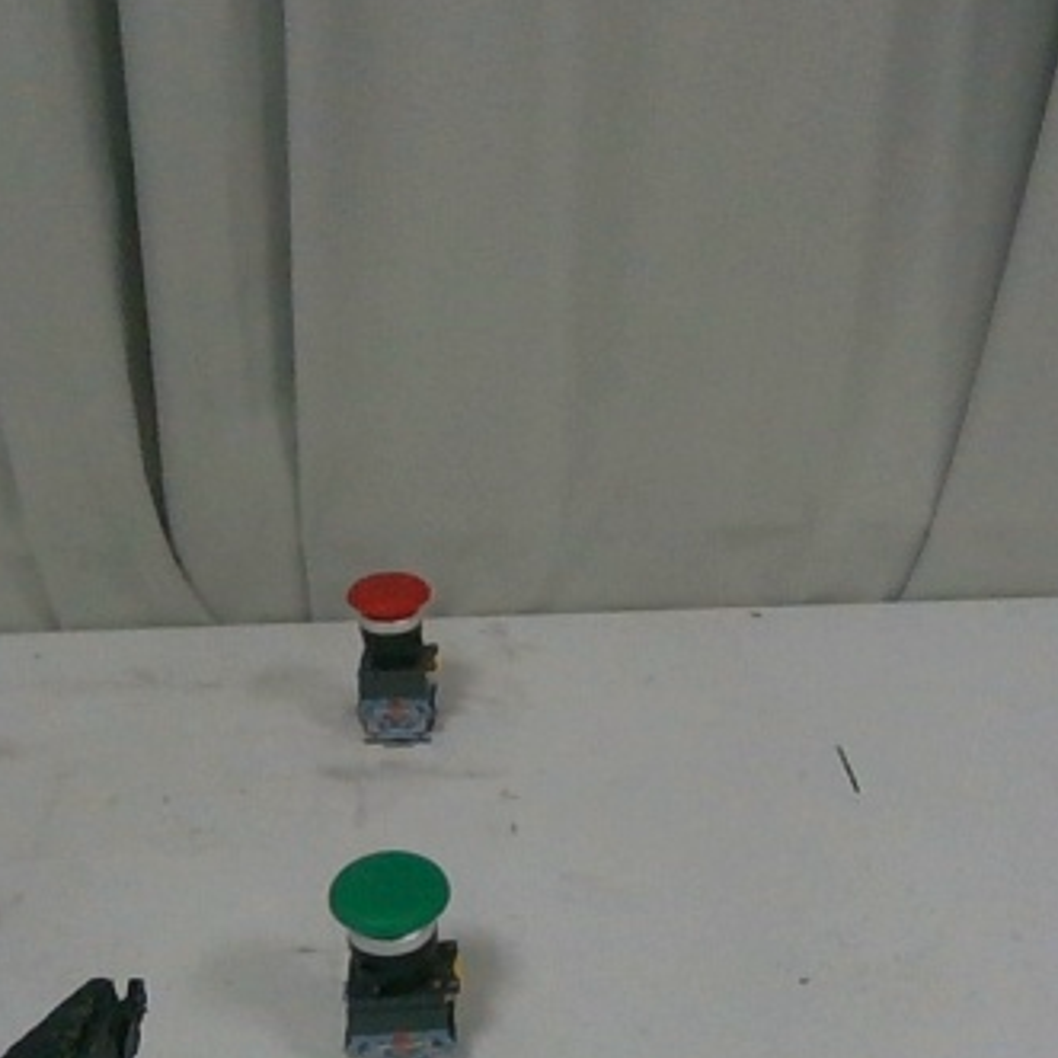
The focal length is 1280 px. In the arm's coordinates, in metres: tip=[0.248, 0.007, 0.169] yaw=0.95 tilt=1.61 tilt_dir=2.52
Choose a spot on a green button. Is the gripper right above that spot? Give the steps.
Green button: pixel (391, 893)
Where the gripper would land: below the image
Error right in the image ≈ -0.048 m
Error up in the image ≈ 0.249 m
Image right, in the arm's axes = (cos(yaw), sin(yaw)) = (cos(0.95), sin(0.95)) = (0.582, 0.813)
Image up, in the arm's axes = (-sin(yaw), cos(yaw)) = (-0.813, 0.582)
Move = error right * image right + error up * image up = -0.048 * (0.582, 0.813) + 0.249 * (-0.813, 0.582) = (-0.230, 0.106) m
Target = tip + move = (0.248, 0.007) + (-0.230, 0.106) = (0.018, 0.113) m
Distance to move = sqrt((-0.230)^2 + 0.106^2) = 0.253 m
Lined up (within 0.02 m)? 0.253 >= 0.02, so no
